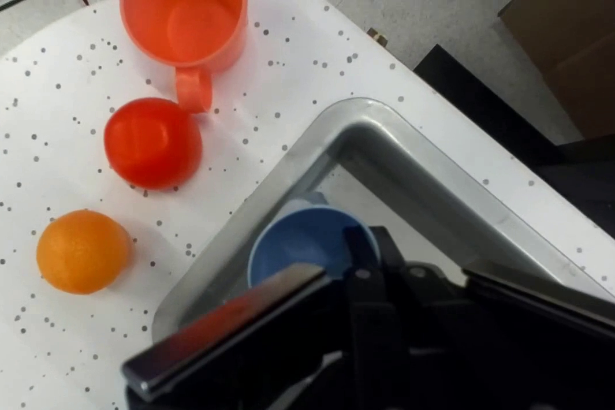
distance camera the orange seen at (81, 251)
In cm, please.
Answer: 20.2
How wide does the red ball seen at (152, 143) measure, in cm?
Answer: 4.5
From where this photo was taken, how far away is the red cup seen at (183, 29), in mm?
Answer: 224
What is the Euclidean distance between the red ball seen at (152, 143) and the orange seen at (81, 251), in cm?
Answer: 6.2
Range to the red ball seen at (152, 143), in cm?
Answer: 19.6
